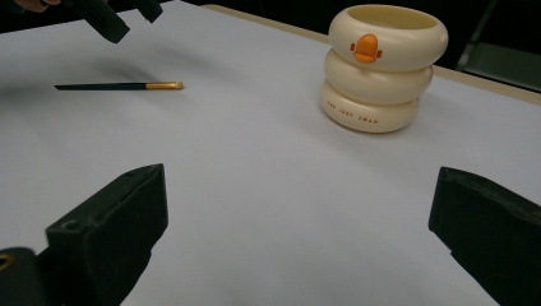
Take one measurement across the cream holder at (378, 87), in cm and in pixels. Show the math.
Actual size ≈ 9.3 cm
Edges: (324, 71), (425, 89)
Size in the image = sqrt((425 - 324)^2 + (89 - 71)^2) = 103 px
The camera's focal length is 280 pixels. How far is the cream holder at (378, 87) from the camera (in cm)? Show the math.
Depth = focal length * actual size / size in the image = 280 * 9.3 / 103 = 25.3 cm
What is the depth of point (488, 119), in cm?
30.0
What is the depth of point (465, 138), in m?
0.275
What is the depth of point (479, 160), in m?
0.249
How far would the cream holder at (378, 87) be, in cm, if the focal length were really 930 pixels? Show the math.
Depth = focal length * actual size / size in the image = 930 * 9.3 / 103 = 84.0 cm
